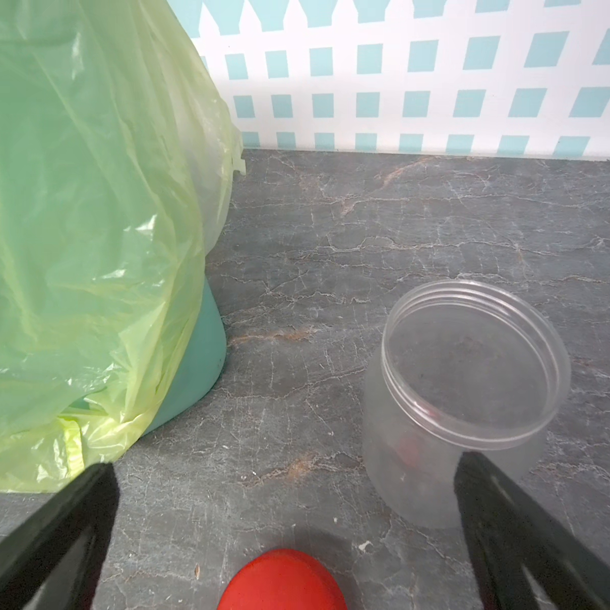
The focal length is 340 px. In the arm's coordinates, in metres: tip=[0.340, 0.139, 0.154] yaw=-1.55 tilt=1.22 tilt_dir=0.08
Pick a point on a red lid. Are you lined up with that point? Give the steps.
Red lid: pixel (283, 582)
Spot straight below the gripper: (315, 561)
Offset right in the image ≈ -0.016 m
Offset up in the image ≈ -0.009 m
Image right, in the arm's axes = (cos(yaw), sin(yaw)) = (cos(-1.55), sin(-1.55)) = (0.021, -1.000)
Image up, in the arm's axes = (-sin(yaw), cos(yaw)) = (1.000, 0.021)
Move = offset right × image right + offset up × image up = -0.016 × (0.021, -1.000) + (-0.009) × (1.000, 0.021) = (-0.009, 0.016) m
Target = tip + move = (0.340, 0.139) + (-0.009, 0.016) = (0.331, 0.155) m
Distance to move = √((-0.009)² + 0.016²) = 0.018 m
Lined up (within 0.02 m)? 0.018 < 0.02, so yes
